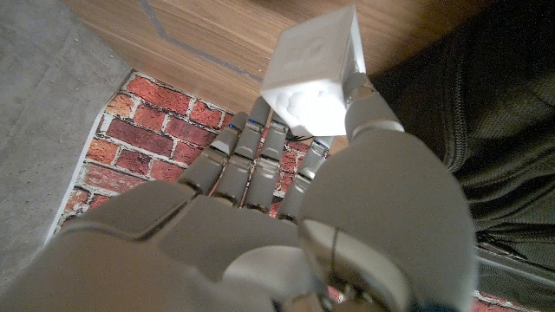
Q: As seen in the photo, which lies farther from the camera: pixel [314, 152] or pixel [426, 68]? Answer in a sentence.
A: Of pixel [314, 152] and pixel [426, 68], the more remote from the camera is pixel [426, 68].
Q: What distance separates the small white translucent package near [314, 73] from the camera? Answer in a sentence.
A: The photo places the small white translucent package near [314, 73] at a depth of 0.106 metres.
Q: Work out how far pixel [264, 61] is from the small white translucent package near [314, 73]. Answer in a sentence.
A: The small white translucent package near [314, 73] lies at a distance from pixel [264, 61] of about 0.230 metres.
